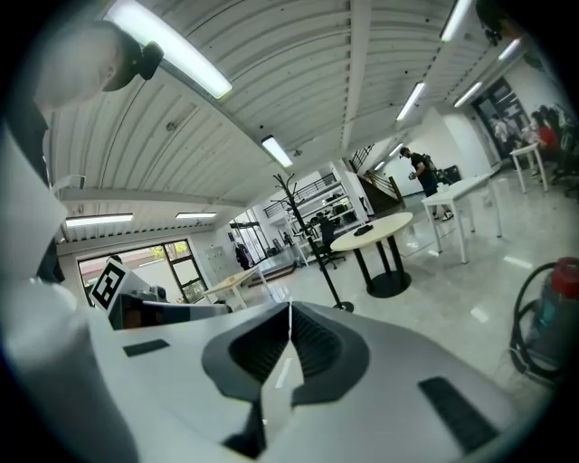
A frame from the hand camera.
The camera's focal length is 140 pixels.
What's the spatial distance between the surface at [309, 238] and the cap @ [363, 230], in m? Round it. Number only.
0.6
How far away from the viewer does the rack @ [299, 216] sit, in m? Round it. Number only.
1.4
Would the surface at [369, 206] be farther from the viewpoint than the surface at [213, 125]? Reply YES or NO.
YES.
Of the surface at [198, 258] and the surface at [309, 238], which is a longer way from the camera?
surface at [198, 258]
I want to know how far the cap @ [363, 230] is from the camera. Use m. Round it. Number only.
1.4
In terms of distance from the camera, does the surface at [230, 208] exceed the surface at [329, 260]? Reply YES or NO.
YES.
Report the depth value at the surface at [227, 233]. Use m. Round it. Number only.
5.3
